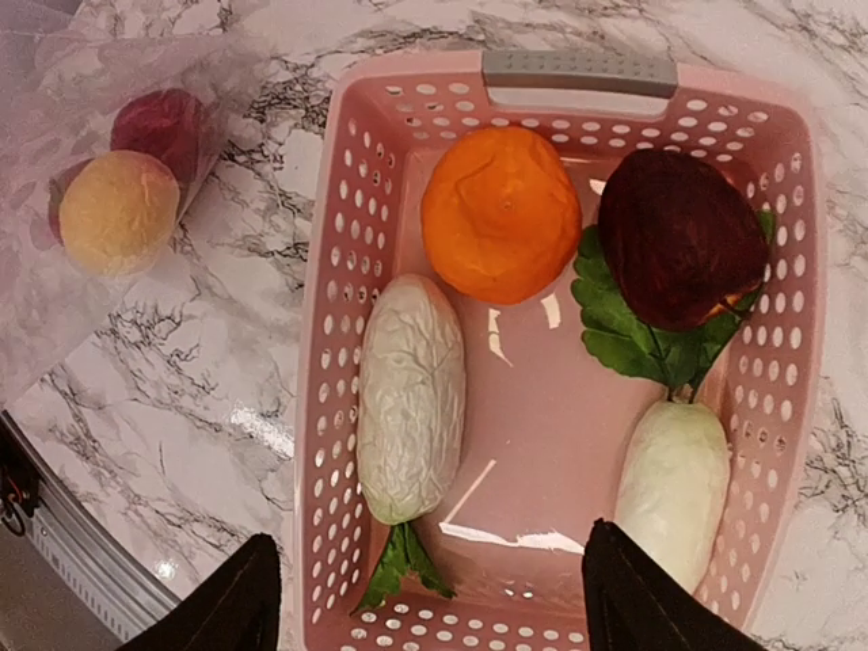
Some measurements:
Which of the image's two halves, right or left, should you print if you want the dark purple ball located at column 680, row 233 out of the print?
left
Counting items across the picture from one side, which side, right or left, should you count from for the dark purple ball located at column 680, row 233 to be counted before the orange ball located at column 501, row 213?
right
